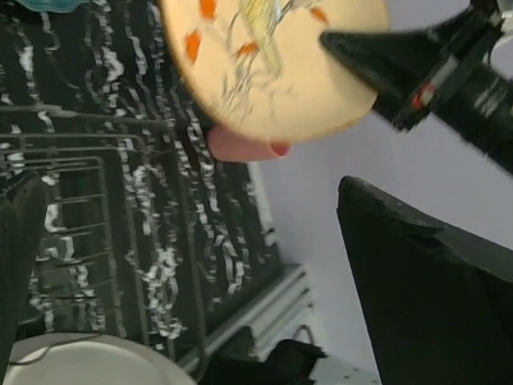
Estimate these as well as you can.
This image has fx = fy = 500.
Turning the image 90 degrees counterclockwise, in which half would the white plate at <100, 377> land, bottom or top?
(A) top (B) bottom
(B)

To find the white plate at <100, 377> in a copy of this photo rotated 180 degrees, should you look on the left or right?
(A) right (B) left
(A)

